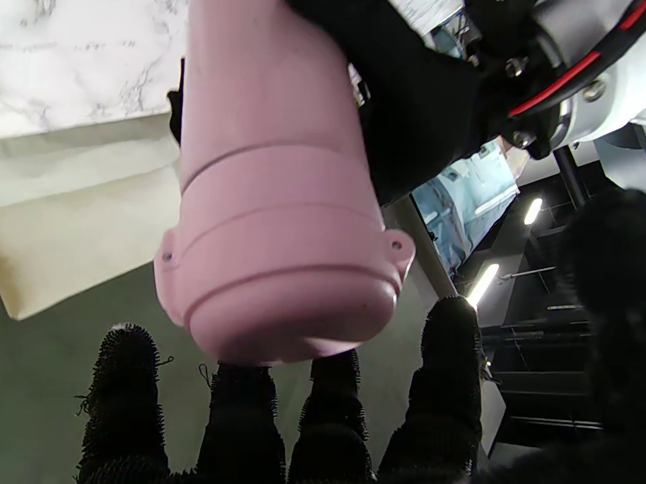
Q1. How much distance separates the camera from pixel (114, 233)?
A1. 0.571 m

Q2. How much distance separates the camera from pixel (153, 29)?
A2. 0.329 m

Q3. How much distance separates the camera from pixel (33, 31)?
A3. 0.261 m

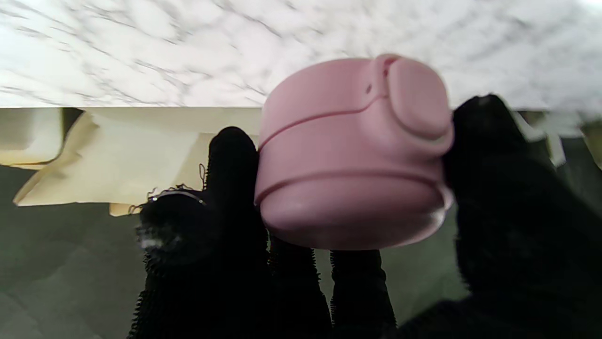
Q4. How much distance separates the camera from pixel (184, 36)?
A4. 0.233 m

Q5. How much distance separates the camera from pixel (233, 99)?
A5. 0.382 m

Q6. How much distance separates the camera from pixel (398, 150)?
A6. 0.066 m

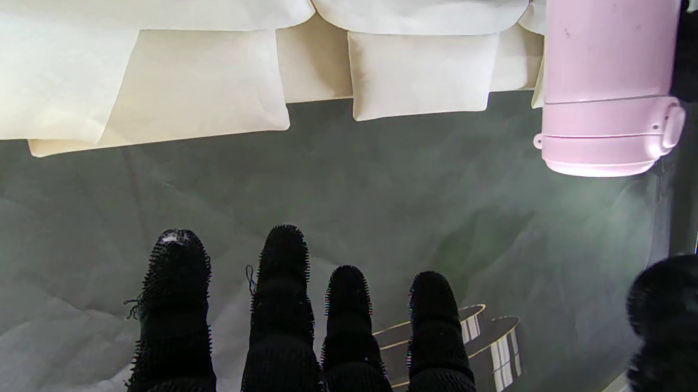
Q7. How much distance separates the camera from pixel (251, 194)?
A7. 0.538 m

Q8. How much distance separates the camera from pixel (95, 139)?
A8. 0.435 m

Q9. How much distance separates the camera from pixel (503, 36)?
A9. 0.685 m

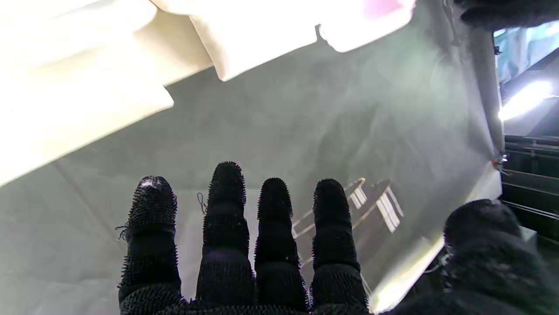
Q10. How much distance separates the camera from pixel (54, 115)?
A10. 0.405 m

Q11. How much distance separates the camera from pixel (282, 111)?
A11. 0.647 m

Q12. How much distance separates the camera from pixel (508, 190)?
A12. 2.583 m

